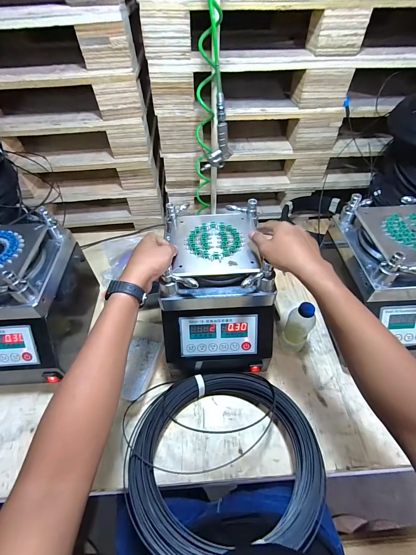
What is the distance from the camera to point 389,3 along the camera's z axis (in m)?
0.642

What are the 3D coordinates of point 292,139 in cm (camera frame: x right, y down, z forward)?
(28.2, -46.2, 87.1)

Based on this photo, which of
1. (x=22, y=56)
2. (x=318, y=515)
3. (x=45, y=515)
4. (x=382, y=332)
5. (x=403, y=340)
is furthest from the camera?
(x=22, y=56)

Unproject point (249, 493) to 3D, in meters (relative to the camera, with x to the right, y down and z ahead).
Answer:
(0.080, 0.417, 0.503)

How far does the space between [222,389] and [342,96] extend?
0.893m

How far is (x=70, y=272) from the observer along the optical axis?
2.225ft

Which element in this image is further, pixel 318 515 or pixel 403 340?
pixel 403 340

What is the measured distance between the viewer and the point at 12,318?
1.578ft

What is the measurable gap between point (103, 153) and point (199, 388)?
829 millimetres

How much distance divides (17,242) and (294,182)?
2.912 ft

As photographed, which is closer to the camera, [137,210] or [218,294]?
[218,294]

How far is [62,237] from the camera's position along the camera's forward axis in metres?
0.593

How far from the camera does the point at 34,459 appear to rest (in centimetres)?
26.9

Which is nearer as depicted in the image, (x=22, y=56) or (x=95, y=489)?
(x=95, y=489)

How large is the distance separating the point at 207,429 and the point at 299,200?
85.9cm

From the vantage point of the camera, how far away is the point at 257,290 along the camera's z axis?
48.2 centimetres

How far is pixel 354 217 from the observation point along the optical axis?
57.1 centimetres

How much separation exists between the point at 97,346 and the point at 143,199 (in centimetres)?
77.8

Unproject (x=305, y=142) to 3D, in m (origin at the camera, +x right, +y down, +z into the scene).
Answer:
(0.328, -0.453, 0.872)

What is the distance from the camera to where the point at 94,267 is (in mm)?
812

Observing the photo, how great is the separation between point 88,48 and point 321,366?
99.6 centimetres

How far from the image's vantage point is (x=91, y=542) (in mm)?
1009

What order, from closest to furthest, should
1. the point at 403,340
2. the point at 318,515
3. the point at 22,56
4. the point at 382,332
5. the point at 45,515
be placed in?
the point at 45,515, the point at 382,332, the point at 318,515, the point at 403,340, the point at 22,56
